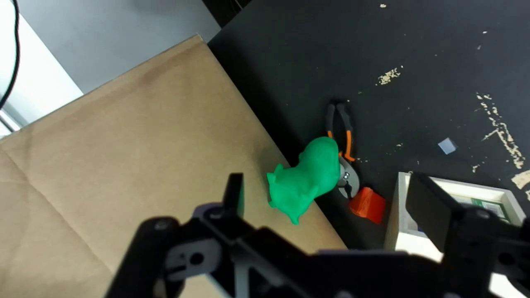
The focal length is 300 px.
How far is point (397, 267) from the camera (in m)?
0.09
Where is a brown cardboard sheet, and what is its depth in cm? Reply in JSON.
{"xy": [165, 124], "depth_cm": 38.9}
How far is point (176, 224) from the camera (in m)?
0.11
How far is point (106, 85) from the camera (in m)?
0.36
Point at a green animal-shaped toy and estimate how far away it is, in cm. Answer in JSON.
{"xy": [308, 180], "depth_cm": 42.6}
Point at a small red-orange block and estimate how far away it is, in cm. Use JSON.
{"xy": [368, 205], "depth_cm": 48.2}
